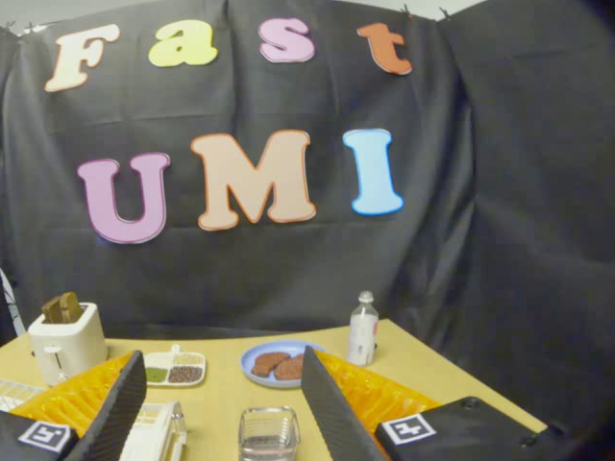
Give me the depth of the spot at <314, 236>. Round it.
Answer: Estimated at 97 centimeters.
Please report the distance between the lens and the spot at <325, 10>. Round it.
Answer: 96 centimeters from the camera.
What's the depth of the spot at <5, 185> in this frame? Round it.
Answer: I'd say 71 centimeters.
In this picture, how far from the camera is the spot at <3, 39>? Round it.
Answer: 57 centimeters from the camera.
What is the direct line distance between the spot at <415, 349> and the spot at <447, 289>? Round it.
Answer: That's roughly 44 centimeters.
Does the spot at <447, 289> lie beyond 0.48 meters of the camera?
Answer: yep
